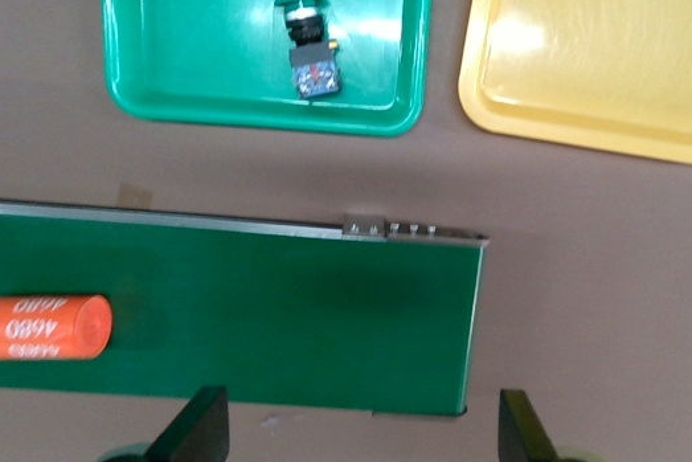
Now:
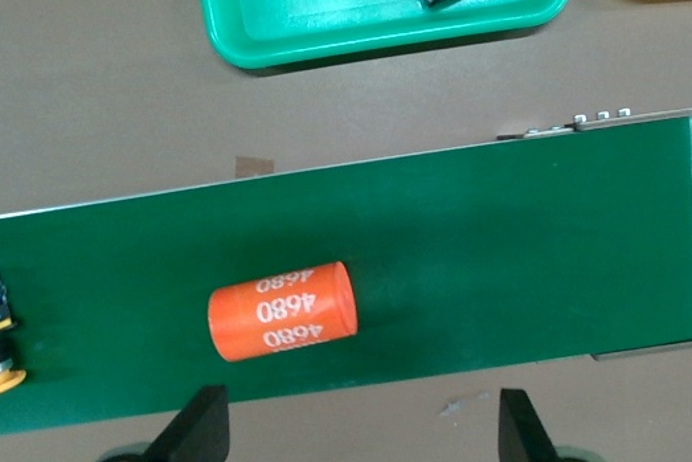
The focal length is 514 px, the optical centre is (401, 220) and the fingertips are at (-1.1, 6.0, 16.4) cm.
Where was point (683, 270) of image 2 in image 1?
[453, 361]
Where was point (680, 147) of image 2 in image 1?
[469, 270]
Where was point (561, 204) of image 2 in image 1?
[361, 293]
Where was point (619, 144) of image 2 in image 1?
[418, 258]
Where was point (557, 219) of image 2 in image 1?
[356, 303]
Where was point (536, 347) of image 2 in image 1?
[321, 397]
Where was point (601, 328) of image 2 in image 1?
[375, 393]
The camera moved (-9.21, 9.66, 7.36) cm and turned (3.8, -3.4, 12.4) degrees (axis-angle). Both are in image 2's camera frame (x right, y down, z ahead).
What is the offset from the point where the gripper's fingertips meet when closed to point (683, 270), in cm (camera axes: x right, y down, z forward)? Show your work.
In image 1: (453, 361)
Lens distortion: small
With the camera's turn undone = (453, 361) rotated by (-3.8, 3.4, -12.4) degrees = (519, 381)
Disparity in x = 519 − 683 = -164 px
Pixels from centre = 519 − 401 = 118 px
Depth = (focal length × move right − pixels from centre × move ahead) / disparity = (514 × (-9.21) − 118 × 7.36) / (-164) = (-4733.94 − 868.48) / (-164) = -5602.42 / (-164) = 34.2 cm
Right of the camera ≈ 19.0 cm
Down from the camera ≈ 3.4 cm
From the fingertips = (right, down, depth) − fingertips = (19.0, 3.4, 34.2) − (-1.1, 6.0, 16.4) = (20.1, -2.6, 17.8) cm
Would closing now pinch that exact spot? no
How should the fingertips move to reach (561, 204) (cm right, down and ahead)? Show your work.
In image 1: (361, 293)
Lens distortion: small
With the camera's turn undone = (361, 293) rotated by (-3.8, 3.4, -12.4) degrees = (412, 331)
Disparity in x = 412 − 561 = -149 px
Pixels from centre = 412 − 401 = 11 px
Depth = (focal length × move right − pixels from centre × move ahead) / disparity = (514 × (-9.21) − 11 × 7.36) / (-149) = (-4733.94 − 80.96) / (-149) = -4814.9 / (-149) = 32.3 cm
Right of the camera = (x − centre x) × depth / focal length = (561 − 401) × 32.3 / 514 = 10.1 cm
Down from the camera = (y − centre y) × depth / focal length = (204 − 220) × 32.3 / 514 = -1.0 cm
From the fingertips = (right, down, depth) − fingertips = (10.1, -1.0, 32.3) − (-1.1, 6.0, 16.4) = (11.2, -7.0, 15.9) cm
Would closing now pinch that exact spot? no
